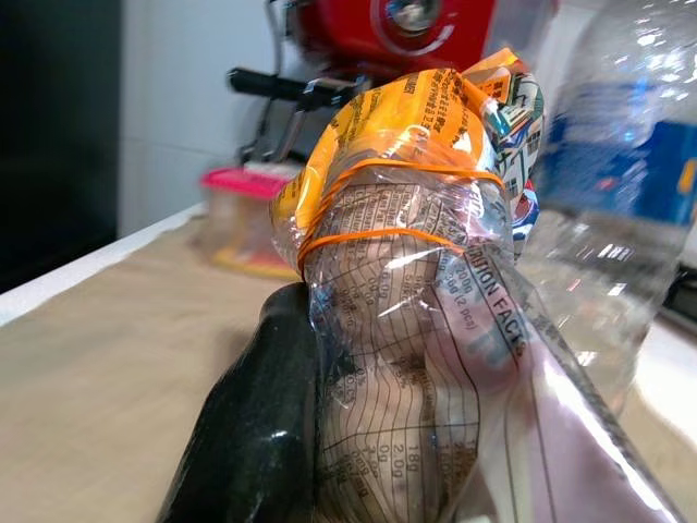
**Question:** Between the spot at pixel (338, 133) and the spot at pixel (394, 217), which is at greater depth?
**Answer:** spot at pixel (338, 133)

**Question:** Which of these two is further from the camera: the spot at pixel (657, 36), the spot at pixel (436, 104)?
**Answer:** spot at pixel (657, 36)

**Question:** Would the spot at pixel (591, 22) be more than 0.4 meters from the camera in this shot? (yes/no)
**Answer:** No.

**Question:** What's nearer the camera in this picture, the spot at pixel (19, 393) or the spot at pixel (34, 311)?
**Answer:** spot at pixel (19, 393)

